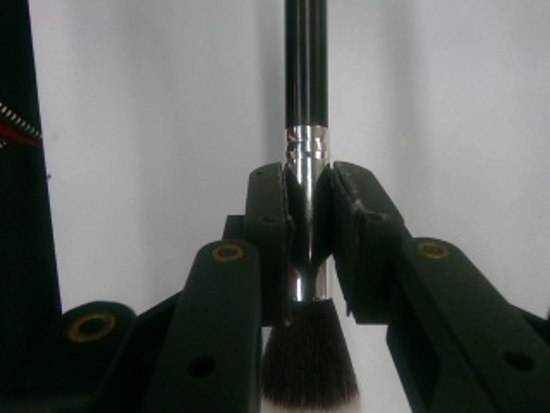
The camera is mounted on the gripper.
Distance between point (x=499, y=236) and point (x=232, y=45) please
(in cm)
14.6 cm

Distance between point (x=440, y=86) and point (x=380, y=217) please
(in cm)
11.5 cm

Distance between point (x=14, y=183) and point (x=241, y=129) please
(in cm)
12.2 cm

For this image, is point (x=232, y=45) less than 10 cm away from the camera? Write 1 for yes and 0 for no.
0

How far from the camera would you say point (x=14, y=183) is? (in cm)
19.2 cm

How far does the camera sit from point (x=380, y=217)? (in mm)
74 mm

